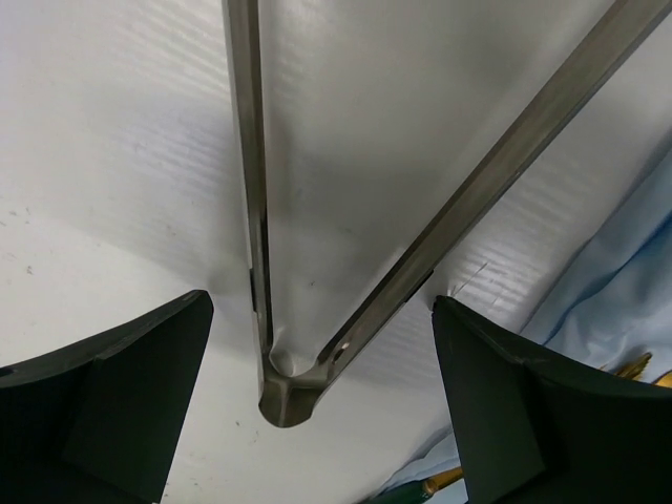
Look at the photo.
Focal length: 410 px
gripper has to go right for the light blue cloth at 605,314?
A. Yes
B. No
A.
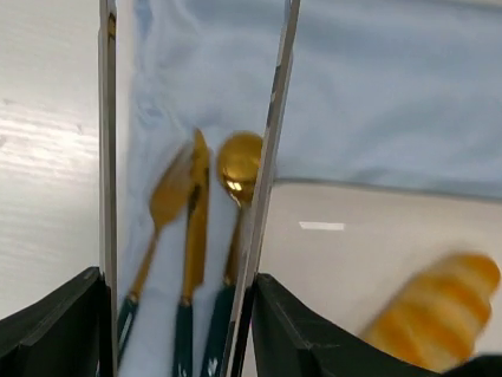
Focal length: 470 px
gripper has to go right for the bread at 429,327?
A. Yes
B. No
A.
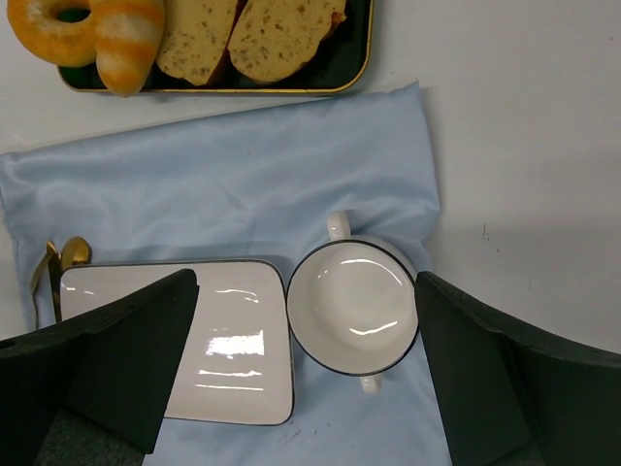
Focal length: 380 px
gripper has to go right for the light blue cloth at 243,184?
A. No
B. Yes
A.
